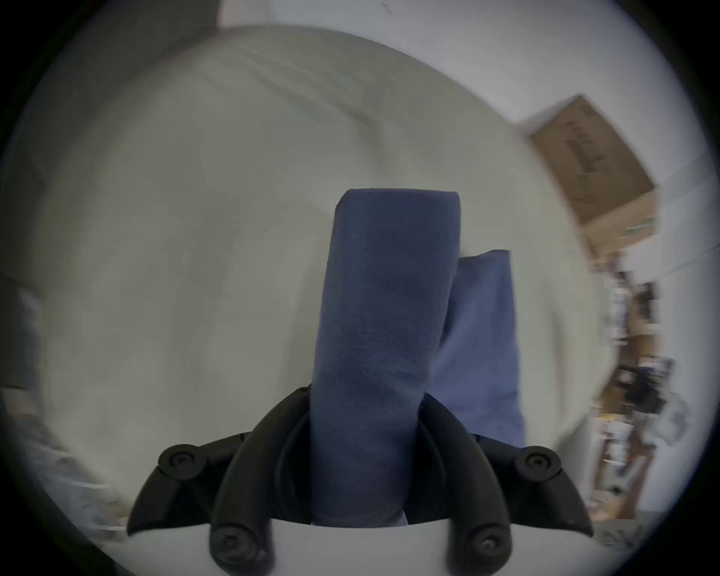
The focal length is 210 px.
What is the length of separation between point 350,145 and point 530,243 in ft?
0.905

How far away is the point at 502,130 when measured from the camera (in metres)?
0.399

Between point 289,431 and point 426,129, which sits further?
point 426,129

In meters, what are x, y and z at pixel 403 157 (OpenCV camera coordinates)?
(0.045, -0.137, 0.193)

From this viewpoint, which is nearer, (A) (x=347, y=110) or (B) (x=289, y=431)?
(B) (x=289, y=431)

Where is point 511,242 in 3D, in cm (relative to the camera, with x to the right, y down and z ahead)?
(19.1, -5.9, 22.1)

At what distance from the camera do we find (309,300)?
133mm

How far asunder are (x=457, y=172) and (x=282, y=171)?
20.3cm

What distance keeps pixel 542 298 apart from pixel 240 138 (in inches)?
15.49

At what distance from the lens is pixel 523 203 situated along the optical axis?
0.274 meters

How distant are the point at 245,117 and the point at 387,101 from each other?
0.650ft

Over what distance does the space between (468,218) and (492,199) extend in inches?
3.25

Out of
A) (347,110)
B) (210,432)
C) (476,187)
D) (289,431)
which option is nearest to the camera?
(289,431)

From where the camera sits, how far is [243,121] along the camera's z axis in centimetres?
14.6

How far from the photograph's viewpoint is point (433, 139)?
228 mm

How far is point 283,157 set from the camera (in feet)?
0.498

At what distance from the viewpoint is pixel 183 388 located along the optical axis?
0.093 metres

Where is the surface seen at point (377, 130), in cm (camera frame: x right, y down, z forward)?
(1.9, -17.6, 19.4)

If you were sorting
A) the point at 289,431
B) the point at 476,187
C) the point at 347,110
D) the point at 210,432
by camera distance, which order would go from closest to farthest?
the point at 289,431 → the point at 210,432 → the point at 347,110 → the point at 476,187

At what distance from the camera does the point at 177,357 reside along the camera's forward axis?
9.6 centimetres

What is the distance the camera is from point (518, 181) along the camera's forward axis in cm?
29.9

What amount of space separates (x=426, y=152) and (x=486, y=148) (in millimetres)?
197

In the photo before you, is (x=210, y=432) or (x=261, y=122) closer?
(x=210, y=432)
